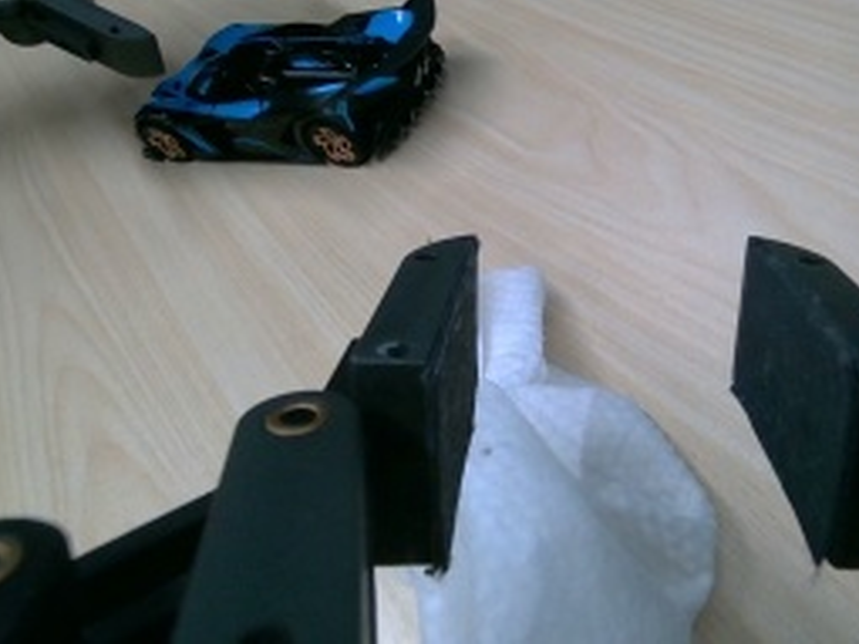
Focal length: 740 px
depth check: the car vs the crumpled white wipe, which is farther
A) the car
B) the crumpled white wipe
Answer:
A)
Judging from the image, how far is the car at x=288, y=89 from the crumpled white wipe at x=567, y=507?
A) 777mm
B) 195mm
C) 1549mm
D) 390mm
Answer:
B)
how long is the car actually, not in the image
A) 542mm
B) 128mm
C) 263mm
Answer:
B)
